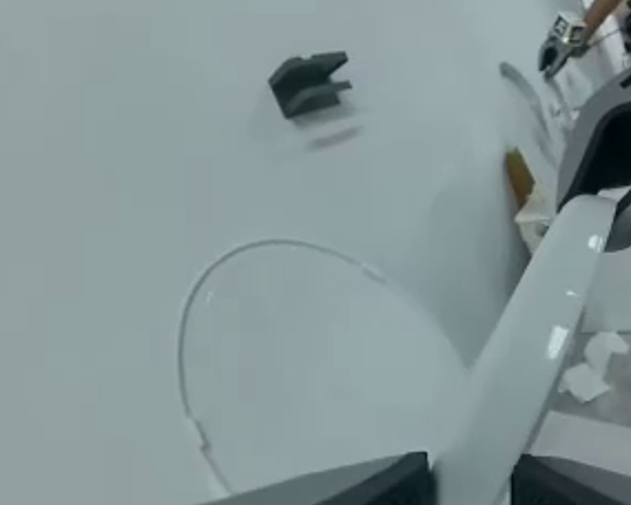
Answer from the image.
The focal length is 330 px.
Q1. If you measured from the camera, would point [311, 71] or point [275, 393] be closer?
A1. point [275, 393]

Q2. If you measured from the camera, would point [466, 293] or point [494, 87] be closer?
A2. point [466, 293]

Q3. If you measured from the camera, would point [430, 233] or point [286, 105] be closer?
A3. point [286, 105]

